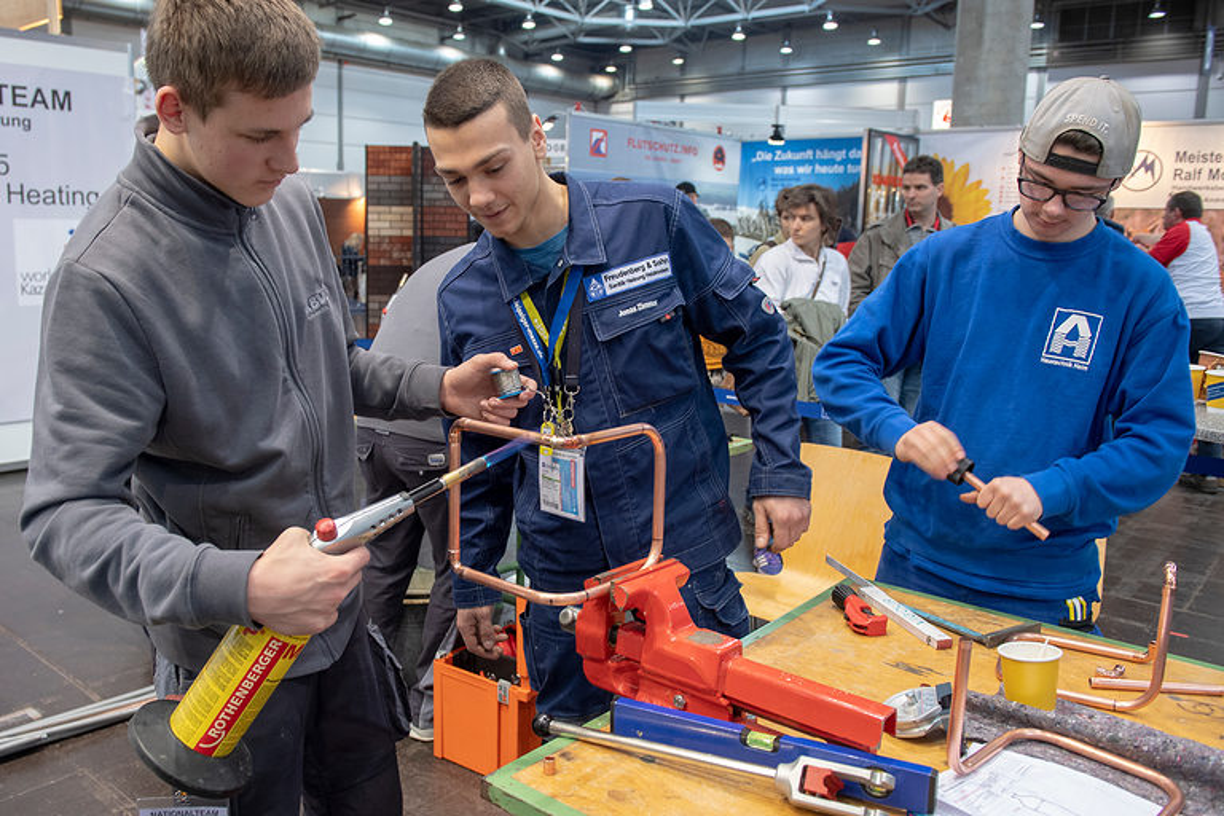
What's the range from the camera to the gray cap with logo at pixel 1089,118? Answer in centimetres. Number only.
194.6
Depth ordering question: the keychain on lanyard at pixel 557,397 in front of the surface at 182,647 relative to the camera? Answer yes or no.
No.
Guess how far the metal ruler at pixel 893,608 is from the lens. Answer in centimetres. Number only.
188.7
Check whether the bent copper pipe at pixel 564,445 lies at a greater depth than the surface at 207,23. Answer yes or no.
Yes.
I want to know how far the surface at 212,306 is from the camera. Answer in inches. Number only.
64.8
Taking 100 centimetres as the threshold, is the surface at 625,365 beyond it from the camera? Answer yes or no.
Yes.
